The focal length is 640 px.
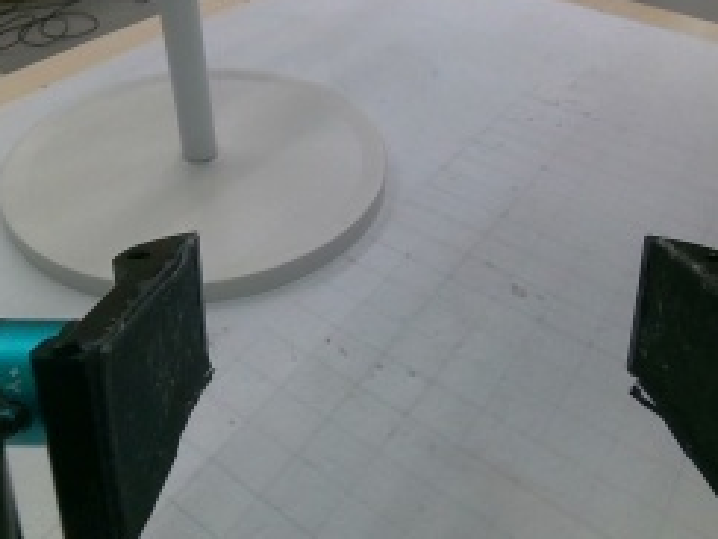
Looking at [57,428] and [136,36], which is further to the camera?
[136,36]

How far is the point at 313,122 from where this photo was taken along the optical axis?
387 mm

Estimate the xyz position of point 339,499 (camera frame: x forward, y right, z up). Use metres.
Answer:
(0.226, -0.007, -0.080)

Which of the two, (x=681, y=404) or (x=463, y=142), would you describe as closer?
(x=681, y=404)

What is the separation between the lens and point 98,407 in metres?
0.07

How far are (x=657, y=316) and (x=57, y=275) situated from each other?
269 millimetres

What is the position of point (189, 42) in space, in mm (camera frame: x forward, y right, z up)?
(306, -82, 110)

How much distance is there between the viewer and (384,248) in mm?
321

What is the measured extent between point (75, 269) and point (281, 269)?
9.2 centimetres

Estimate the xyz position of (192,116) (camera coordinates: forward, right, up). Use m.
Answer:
(0.332, -0.088, 0.080)

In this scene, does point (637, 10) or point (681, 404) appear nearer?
point (681, 404)

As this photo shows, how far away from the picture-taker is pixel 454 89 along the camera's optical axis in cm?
44.6

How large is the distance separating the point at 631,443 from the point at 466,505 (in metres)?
0.07

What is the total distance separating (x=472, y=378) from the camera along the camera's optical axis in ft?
0.87

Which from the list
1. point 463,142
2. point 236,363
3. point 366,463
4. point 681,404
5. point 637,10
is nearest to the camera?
point 681,404

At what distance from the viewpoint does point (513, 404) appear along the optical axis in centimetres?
25.8

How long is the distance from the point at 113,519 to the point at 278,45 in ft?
1.52

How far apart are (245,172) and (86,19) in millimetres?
1937

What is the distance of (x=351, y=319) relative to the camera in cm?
28.7

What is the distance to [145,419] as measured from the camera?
0.256 feet

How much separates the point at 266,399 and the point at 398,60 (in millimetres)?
312

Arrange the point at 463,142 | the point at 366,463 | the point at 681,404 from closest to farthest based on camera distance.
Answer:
the point at 681,404, the point at 366,463, the point at 463,142

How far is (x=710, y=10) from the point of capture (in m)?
2.33
